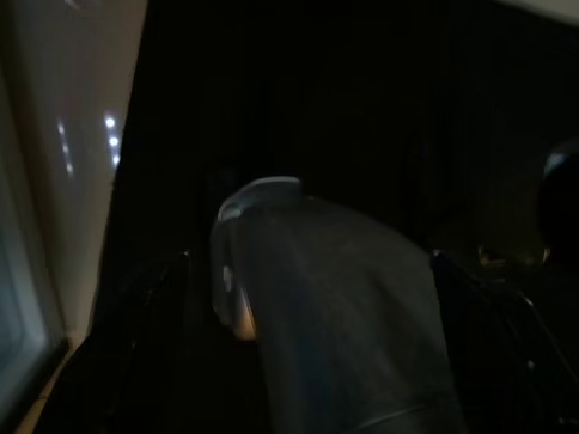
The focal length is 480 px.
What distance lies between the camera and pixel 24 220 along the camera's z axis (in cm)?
50.1

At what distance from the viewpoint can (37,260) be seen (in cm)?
51.7

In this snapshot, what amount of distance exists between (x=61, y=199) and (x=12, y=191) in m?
0.056

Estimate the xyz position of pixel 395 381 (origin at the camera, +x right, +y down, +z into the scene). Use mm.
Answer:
(24, 37, 108)

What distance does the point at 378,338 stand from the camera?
0.393 ft

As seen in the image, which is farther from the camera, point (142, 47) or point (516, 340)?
point (142, 47)

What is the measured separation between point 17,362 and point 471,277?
488 mm

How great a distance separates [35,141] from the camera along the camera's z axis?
1.669ft

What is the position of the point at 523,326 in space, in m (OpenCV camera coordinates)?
(0.038, 0.018, 0.079)

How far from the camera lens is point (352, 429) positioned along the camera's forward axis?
0.337 feet

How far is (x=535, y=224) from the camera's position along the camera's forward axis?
0.332 m

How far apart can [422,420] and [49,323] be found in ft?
1.719

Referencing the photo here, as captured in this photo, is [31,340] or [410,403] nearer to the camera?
[410,403]

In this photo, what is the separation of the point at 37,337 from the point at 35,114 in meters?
0.238

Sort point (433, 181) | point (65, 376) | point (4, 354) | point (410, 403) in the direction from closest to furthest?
point (65, 376) → point (410, 403) → point (4, 354) → point (433, 181)

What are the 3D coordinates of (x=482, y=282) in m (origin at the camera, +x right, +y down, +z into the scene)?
(0.036, 0.012, 0.090)

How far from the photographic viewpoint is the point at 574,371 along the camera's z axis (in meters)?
0.072

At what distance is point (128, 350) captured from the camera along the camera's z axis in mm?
75

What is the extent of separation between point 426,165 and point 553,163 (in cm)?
31.2

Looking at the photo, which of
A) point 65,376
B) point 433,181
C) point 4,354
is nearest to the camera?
point 65,376

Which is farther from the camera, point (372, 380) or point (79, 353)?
point (372, 380)

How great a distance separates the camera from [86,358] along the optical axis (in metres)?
0.073

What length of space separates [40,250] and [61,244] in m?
0.024
